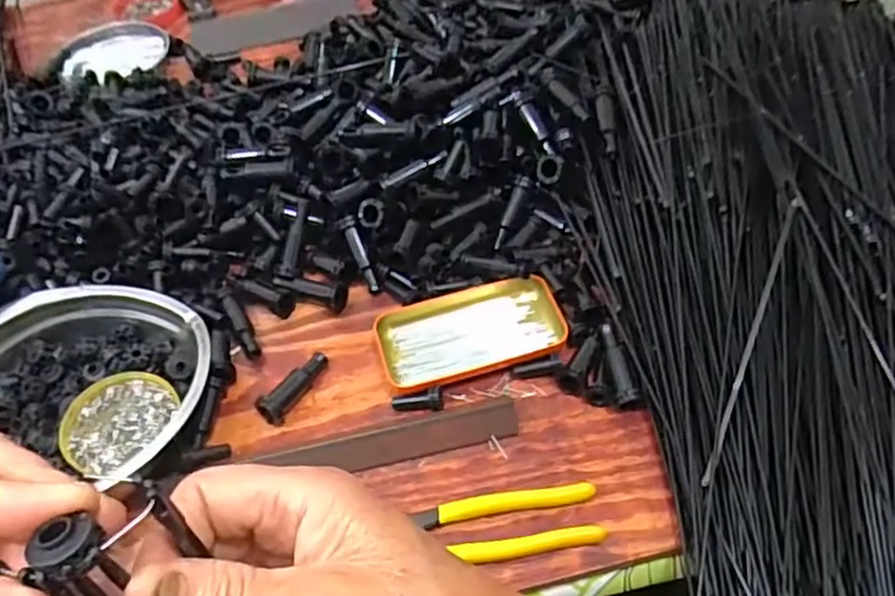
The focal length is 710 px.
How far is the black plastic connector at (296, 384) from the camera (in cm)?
54.2
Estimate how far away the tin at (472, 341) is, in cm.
55.6
